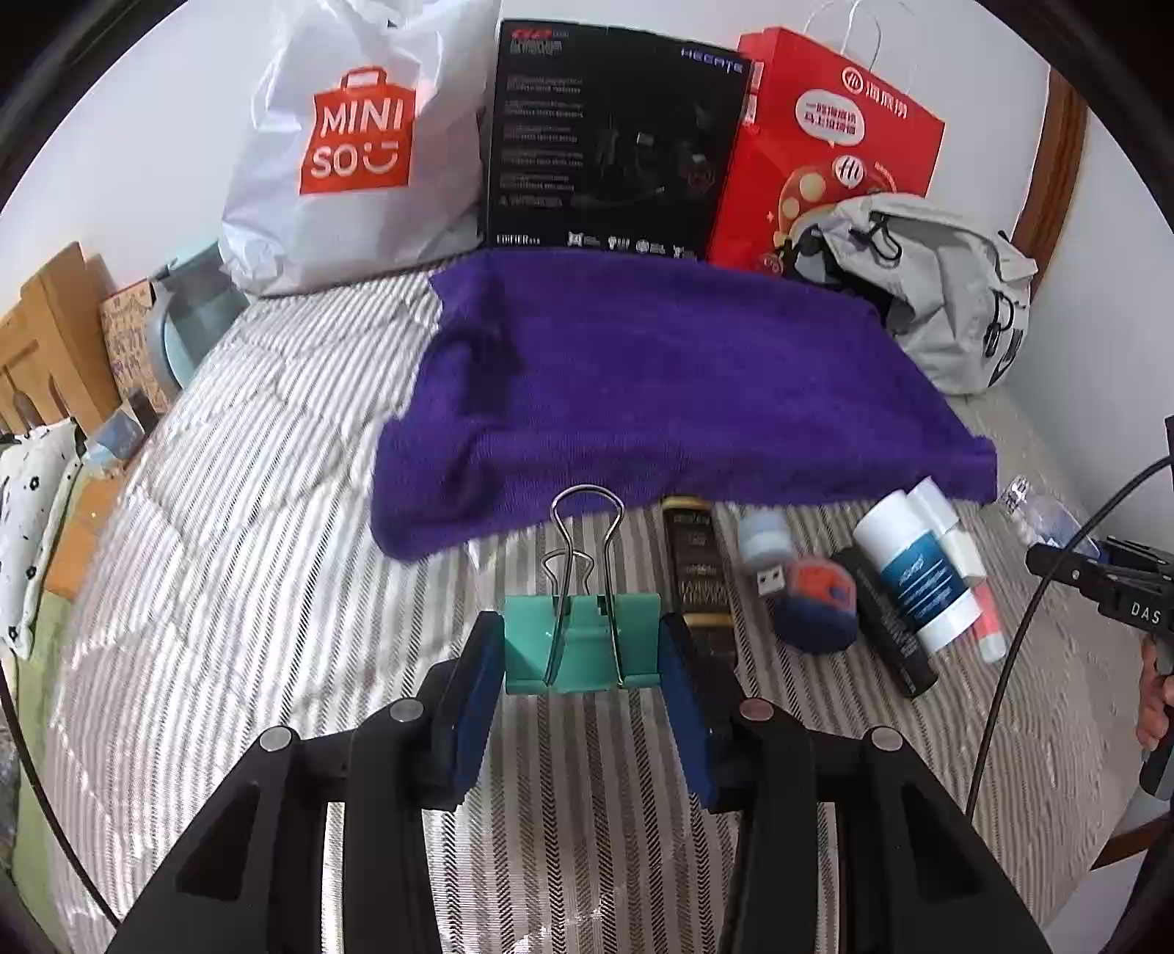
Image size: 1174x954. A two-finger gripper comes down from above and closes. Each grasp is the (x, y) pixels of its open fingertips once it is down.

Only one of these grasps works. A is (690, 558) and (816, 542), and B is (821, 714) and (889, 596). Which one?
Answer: A

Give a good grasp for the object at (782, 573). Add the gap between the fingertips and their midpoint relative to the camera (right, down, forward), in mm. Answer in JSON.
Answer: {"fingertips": [[760, 634], [817, 551]], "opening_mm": 56, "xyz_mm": [90, 34, 173]}

